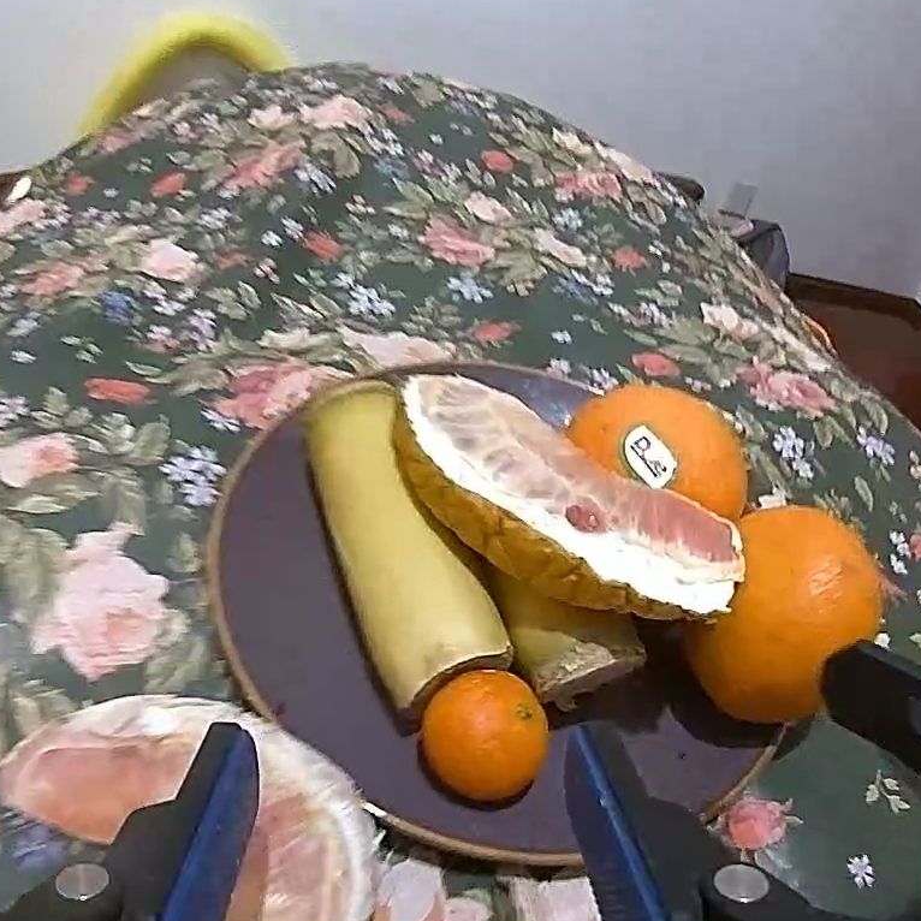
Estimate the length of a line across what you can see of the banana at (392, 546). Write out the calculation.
True size: about 3.1 cm
Edge pixels: (340, 570), (440, 526)
Size in the image = sqrt((440 - 340)^2 + (570 - 526)^2) = 109 px
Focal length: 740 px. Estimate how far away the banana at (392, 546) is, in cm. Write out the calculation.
Distance from the camera = focal length * true size / size in the image = 740 * 3.1 / 109 = 21.0 cm
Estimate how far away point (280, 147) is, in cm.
46.7
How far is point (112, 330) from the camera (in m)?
0.332
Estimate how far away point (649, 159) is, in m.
1.449
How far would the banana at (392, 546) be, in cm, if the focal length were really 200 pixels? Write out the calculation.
Distance from the camera = focal length * true size / size in the image = 200 * 3.1 / 109 = 5.7 cm
